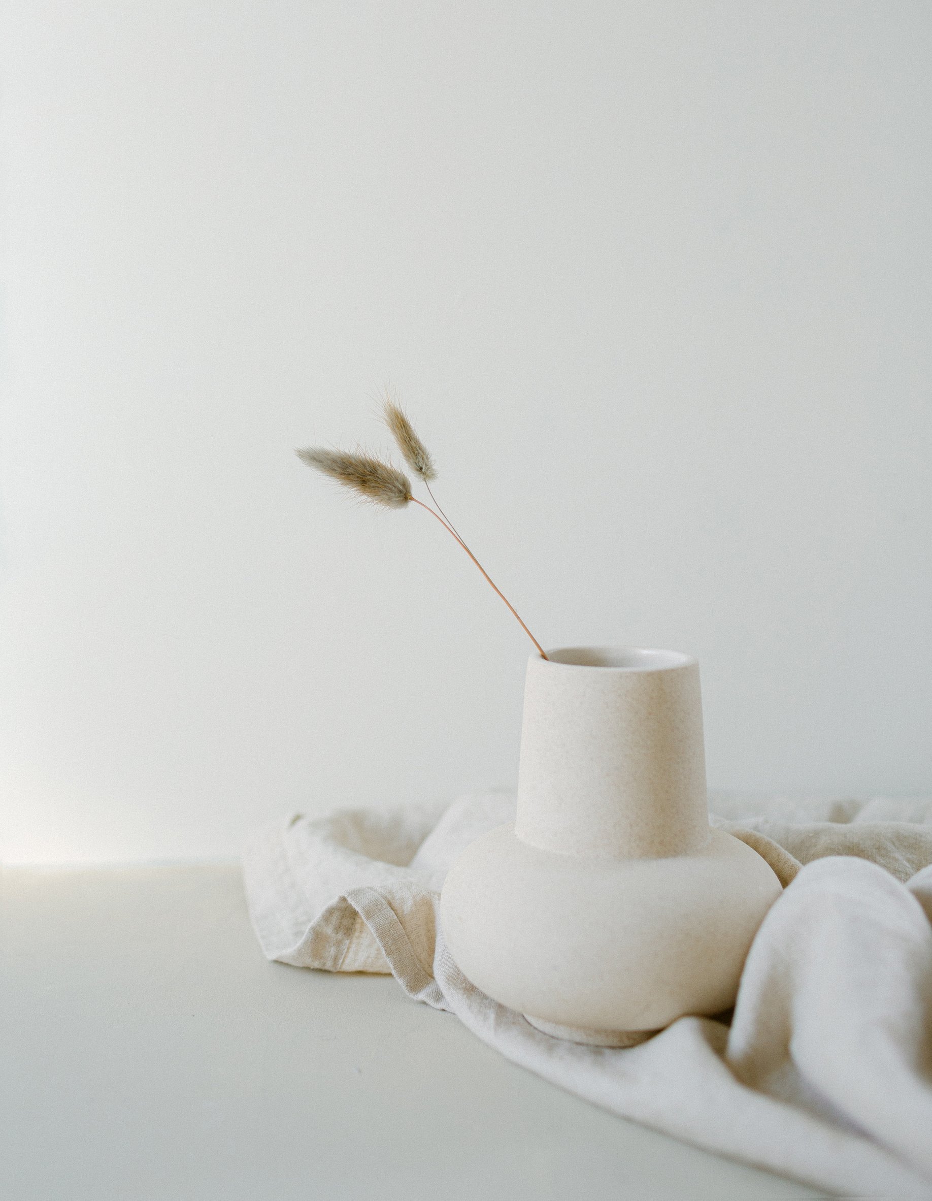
(1) Need to know how long the vase rim is before moving on.
Solution: 2.4 inches
(2) For a 11 inches opening, is the cream ceramic vase @ (607, 860) narrow enough? True or false?
Solution: True
(3) how far is the cream ceramic vase @ (607, 860) from the vase rim @ (614, 658) in real life
Solution: 3.0 inches
